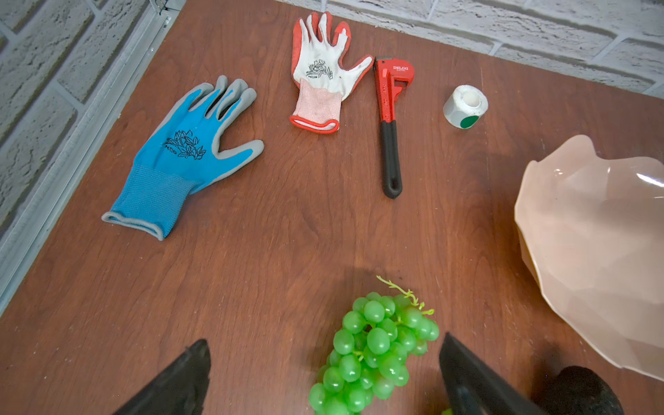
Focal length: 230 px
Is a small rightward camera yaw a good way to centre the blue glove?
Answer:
no
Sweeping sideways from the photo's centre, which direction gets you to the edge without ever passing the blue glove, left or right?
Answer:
right
